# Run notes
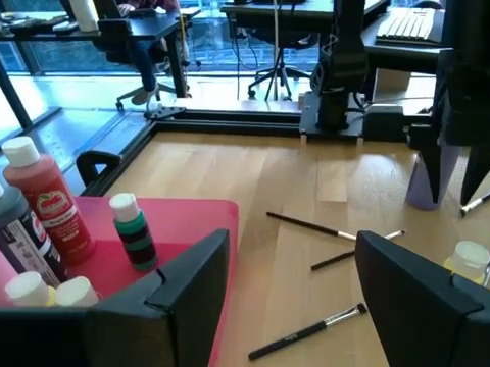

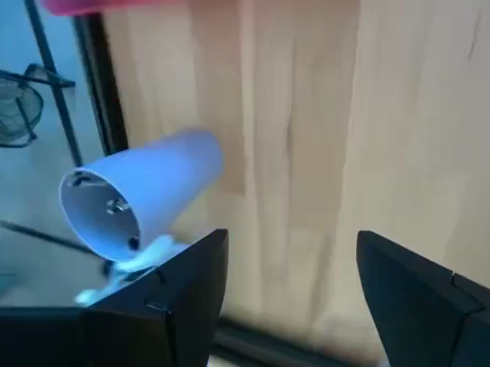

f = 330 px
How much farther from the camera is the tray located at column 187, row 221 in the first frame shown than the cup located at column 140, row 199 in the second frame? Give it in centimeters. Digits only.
19.9
